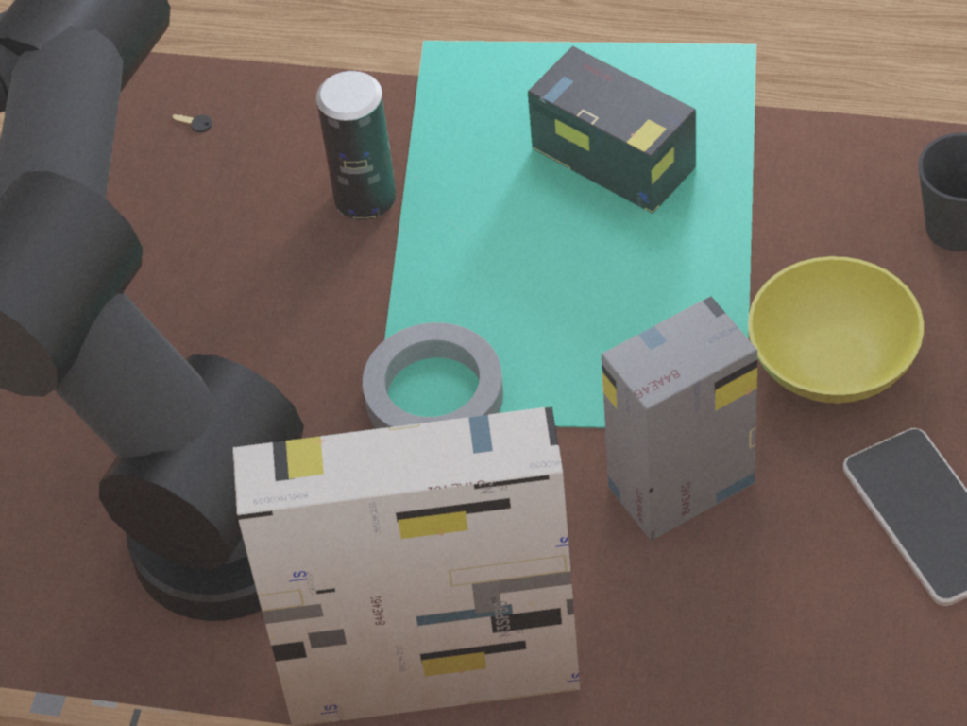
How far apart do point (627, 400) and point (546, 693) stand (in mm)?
226

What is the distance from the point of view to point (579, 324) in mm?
2153

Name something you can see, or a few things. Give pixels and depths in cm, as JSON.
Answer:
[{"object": "key", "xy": [195, 122], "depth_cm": 231.3}]

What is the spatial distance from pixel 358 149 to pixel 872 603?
1.828 feet

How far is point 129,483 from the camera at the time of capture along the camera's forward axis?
190.6 cm

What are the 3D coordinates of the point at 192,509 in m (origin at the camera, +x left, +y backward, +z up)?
(0.208, -1.893, -0.105)

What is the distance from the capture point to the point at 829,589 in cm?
199.0

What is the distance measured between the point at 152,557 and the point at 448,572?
30.2 centimetres

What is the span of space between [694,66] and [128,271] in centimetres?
64.6

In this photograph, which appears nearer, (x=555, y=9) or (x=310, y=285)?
(x=310, y=285)

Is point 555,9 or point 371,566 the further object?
point 555,9

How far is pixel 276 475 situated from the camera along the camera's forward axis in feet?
5.71

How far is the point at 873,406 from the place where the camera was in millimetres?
2087

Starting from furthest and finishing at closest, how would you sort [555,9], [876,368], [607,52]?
[555,9] → [607,52] → [876,368]

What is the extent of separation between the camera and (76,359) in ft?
6.09

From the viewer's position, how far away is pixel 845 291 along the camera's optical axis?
6.990 feet

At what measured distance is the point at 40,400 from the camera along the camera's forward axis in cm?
214.7

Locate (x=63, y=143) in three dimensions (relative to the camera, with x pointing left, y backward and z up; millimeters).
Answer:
(304, -1922, 159)
